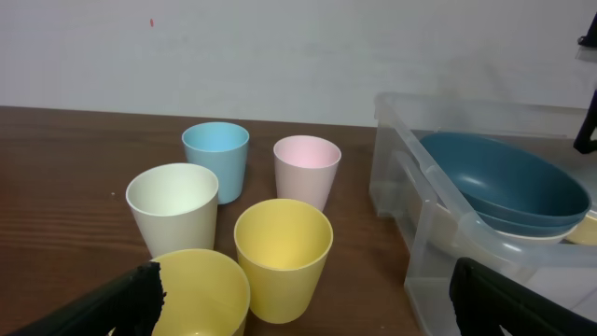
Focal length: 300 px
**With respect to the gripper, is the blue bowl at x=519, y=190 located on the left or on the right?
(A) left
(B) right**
B

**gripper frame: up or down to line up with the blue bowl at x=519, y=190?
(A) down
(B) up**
A

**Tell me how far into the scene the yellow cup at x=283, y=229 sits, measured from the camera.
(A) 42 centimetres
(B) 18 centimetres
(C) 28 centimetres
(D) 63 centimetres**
C

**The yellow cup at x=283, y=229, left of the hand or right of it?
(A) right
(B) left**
B

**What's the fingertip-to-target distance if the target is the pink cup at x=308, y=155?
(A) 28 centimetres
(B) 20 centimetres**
A

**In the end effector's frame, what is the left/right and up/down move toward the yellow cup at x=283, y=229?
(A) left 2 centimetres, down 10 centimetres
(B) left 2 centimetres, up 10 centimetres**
A

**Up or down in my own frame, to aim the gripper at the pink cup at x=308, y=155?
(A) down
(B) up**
A

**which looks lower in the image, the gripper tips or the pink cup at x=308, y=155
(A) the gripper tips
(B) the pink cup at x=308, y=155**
A

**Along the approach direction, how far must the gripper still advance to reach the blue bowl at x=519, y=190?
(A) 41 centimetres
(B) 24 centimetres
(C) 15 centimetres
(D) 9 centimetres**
B

